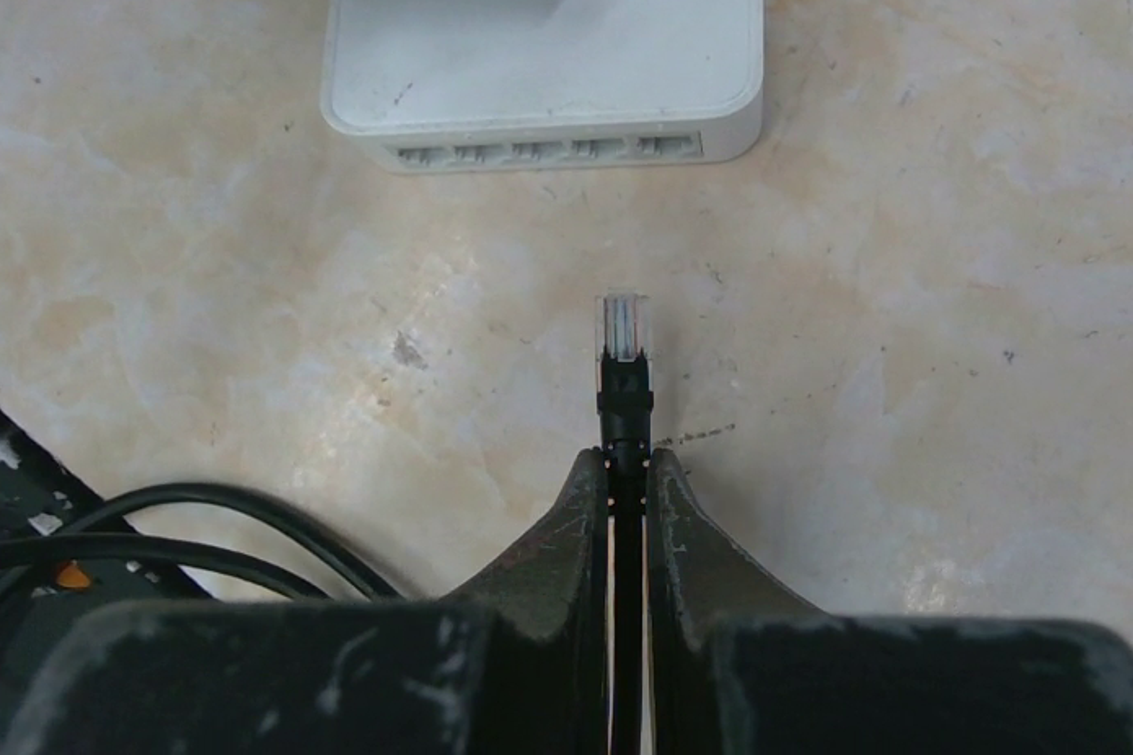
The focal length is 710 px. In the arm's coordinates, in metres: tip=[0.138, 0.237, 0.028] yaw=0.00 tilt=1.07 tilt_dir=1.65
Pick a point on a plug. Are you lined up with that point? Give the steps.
Plug: pixel (623, 330)
Going straight down, the gripper lands at: (647, 470)
Gap right in the image ≈ -0.001 m
Gap up in the image ≈ 0.028 m
Image right, in the arm's axes = (cos(yaw), sin(yaw)) = (cos(0.00), sin(0.00)) = (1.000, 0.000)
Image up, in the arm's axes = (-sin(yaw), cos(yaw)) = (0.000, 1.000)
Move = gap right * image right + gap up * image up = -0.001 * (1.000, 0.000) + 0.028 * (0.000, 1.000) = (-0.001, 0.028) m
New position = tip + move = (0.138, 0.237) + (-0.001, 0.028) = (0.137, 0.265) m
Length of the move = sqrt((-0.001)^2 + 0.028^2) = 0.028 m
Lined up (within 0.02 m)? 0.028 >= 0.02, so no
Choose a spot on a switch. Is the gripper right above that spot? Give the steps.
Switch: pixel (542, 56)
Going straight down, the gripper lands at: (647, 470)
Gap right in the image ≈ -0.020 m
Gap up in the image ≈ 0.091 m
Image right, in the arm's axes = (cos(yaw), sin(yaw)) = (cos(0.00), sin(0.00)) = (1.000, 0.000)
Image up, in the arm's axes = (-sin(yaw), cos(yaw)) = (0.000, 1.000)
Move = gap right * image right + gap up * image up = -0.020 * (1.000, 0.000) + 0.091 * (0.000, 1.000) = (-0.020, 0.091) m
New position = tip + move = (0.138, 0.237) + (-0.020, 0.091) = (0.118, 0.328) m
Length of the move = sqrt((-0.020)^2 + 0.091^2) = 0.093 m
Lined up (within 0.02 m)? 0.093 >= 0.02, so no
